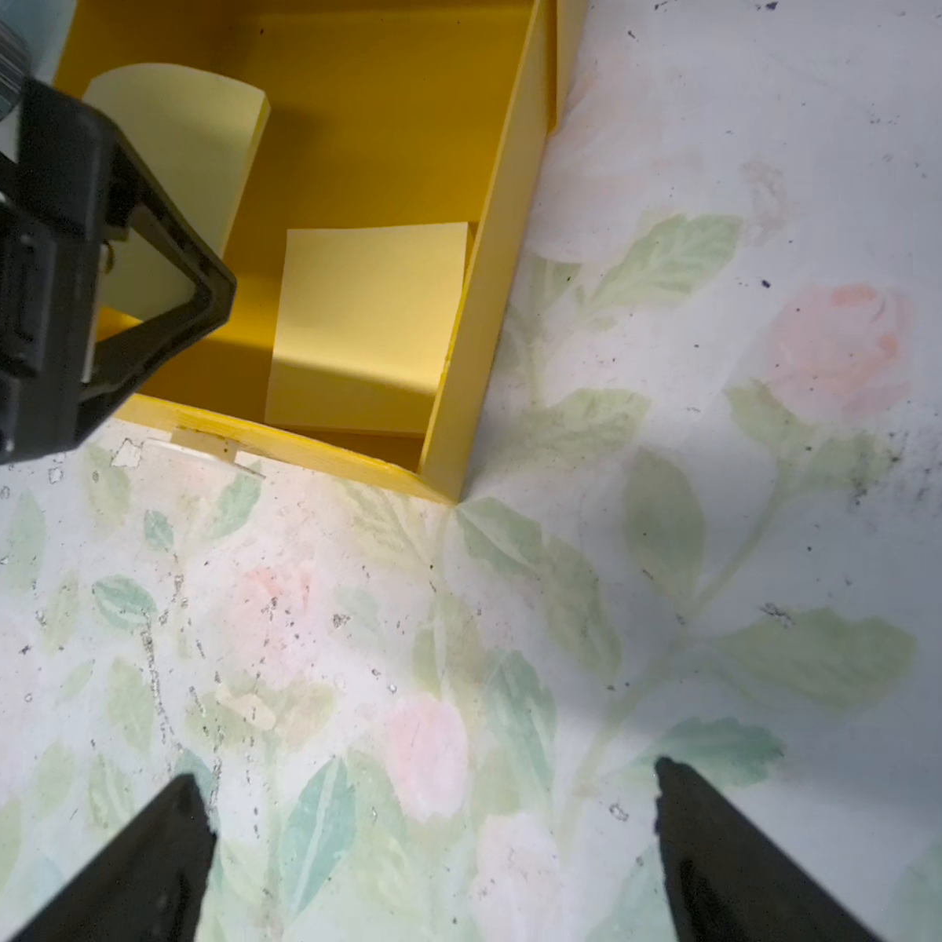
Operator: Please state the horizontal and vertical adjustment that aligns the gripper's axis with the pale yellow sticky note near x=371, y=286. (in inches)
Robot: left by 1.0, up by 2.4
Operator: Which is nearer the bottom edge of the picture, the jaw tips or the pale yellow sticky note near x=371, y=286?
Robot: the jaw tips
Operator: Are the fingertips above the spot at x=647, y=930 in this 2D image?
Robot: yes
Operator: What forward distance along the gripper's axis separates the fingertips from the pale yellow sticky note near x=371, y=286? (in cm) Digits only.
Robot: 16.0
